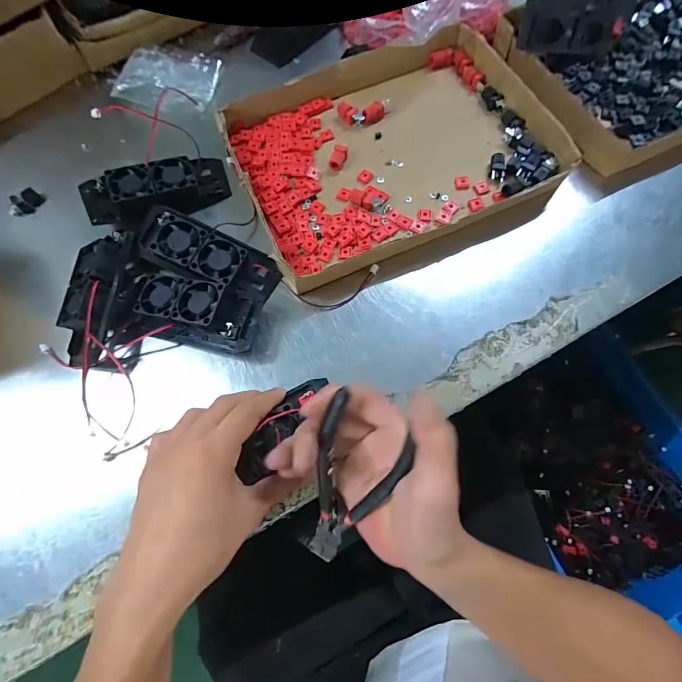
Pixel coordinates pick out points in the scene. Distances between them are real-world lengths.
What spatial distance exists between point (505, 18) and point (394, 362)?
0.418 m

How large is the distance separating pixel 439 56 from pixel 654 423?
0.861m

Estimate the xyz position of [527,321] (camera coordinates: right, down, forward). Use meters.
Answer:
(0.173, -0.018, 0.339)

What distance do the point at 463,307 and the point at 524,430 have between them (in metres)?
0.651

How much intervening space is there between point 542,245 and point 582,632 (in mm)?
320

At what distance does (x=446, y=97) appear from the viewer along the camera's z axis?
0.428 m

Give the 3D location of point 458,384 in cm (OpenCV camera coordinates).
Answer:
(10.3, 3.8, 32.3)

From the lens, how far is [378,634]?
441 mm

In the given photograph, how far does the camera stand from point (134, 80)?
16.76 inches

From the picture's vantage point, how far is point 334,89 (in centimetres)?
42.6

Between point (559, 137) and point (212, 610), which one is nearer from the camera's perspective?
point (559, 137)

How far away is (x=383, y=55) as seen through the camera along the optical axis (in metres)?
0.412

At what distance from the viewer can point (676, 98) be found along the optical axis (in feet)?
1.293

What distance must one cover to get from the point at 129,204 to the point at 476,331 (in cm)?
35.7

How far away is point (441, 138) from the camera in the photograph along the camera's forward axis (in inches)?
16.00

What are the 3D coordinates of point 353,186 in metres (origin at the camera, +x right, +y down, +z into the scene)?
(0.013, -0.163, 0.385)

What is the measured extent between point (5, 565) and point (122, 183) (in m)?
0.340

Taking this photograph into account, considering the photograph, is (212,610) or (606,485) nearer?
(212,610)

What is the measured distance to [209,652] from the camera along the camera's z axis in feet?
1.504

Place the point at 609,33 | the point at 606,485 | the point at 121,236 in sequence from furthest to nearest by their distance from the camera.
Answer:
1. the point at 606,485
2. the point at 609,33
3. the point at 121,236

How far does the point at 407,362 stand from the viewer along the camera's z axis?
0.326 m

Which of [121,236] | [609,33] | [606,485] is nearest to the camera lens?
[121,236]

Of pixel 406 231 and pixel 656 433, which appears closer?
pixel 406 231
